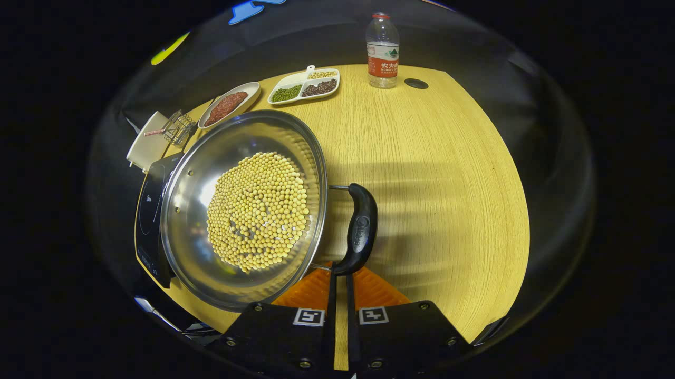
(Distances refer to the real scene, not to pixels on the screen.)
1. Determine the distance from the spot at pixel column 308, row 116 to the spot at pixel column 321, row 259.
0.265m
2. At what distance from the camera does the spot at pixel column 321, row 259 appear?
0.176m
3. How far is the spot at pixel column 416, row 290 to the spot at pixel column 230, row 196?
0.285m
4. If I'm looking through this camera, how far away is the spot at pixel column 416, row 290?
0.144m
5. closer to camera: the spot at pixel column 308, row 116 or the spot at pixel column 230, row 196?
the spot at pixel column 230, row 196
